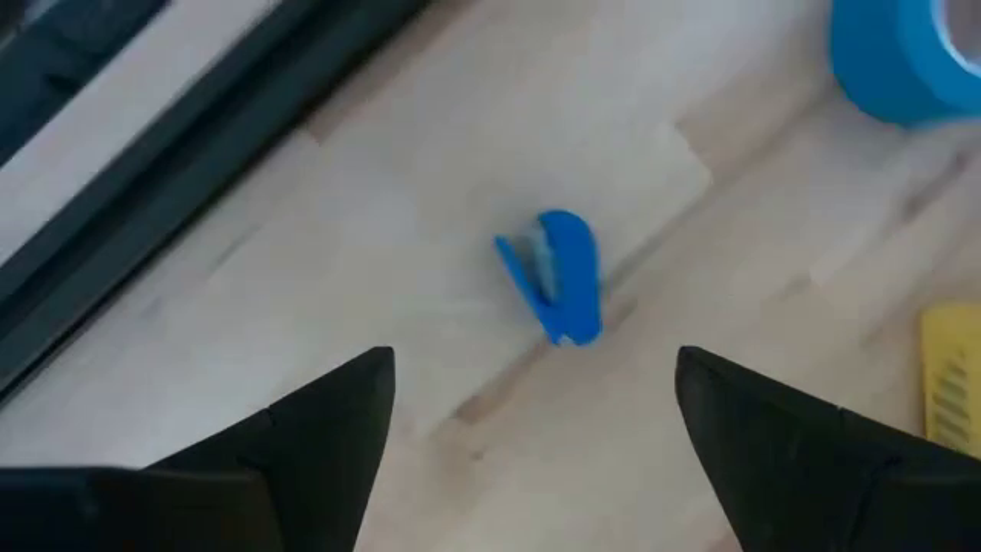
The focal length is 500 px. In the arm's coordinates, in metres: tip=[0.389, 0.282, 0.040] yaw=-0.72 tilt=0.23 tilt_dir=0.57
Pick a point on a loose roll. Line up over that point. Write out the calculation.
Loose roll: at (908, 63)
Spot straight below the gripper: (517, 323)
Error right in the picture ≈ 0.104 m
Error up in the picture ≈ 0.074 m
Picture right, in the arm's axes = (cos(yaw), sin(yaw)) = (cos(-0.72), sin(-0.72)) = (0.752, -0.659)
Picture up, in the arm's axes = (-sin(yaw), cos(yaw)) = (0.659, 0.752)
Move = error right · picture right + error up · picture up = 0.104 · (0.752, -0.659) + 0.074 · (0.659, 0.752) = (0.127, -0.013) m
New position = tip + move = (0.389, 0.282) + (0.127, -0.013) = (0.516, 0.269) m
Length of the move = √(0.127² + (-0.013)²) = 0.128 m
Lined up to begin with (within 0.02 m)? 0.128 ≥ 0.02, so no
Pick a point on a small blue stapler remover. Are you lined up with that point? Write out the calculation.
Small blue stapler remover: at (552, 276)
Spot straight below the gripper: (517, 323)
Error right in the picture ≈ 0.008 m
Error up in the picture ≈ 0.016 m
Picture right, in the arm's axes = (cos(yaw), sin(yaw)) = (cos(-0.72), sin(-0.72)) = (0.752, -0.659)
Picture up, in the arm's axes = (-sin(yaw), cos(yaw)) = (0.659, 0.752)
Move = error right · picture right + error up · picture up = 0.008 · (0.752, -0.659) + 0.016 · (0.659, 0.752) = (0.017, 0.007) m
New position = tip + move = (0.389, 0.282) + (0.017, 0.007) = (0.406, 0.289) m
Length of the move = √(0.017² + 0.007²) = 0.018 m
Lined up (within 0.02 m)? 0.018 < 0.02, so yes
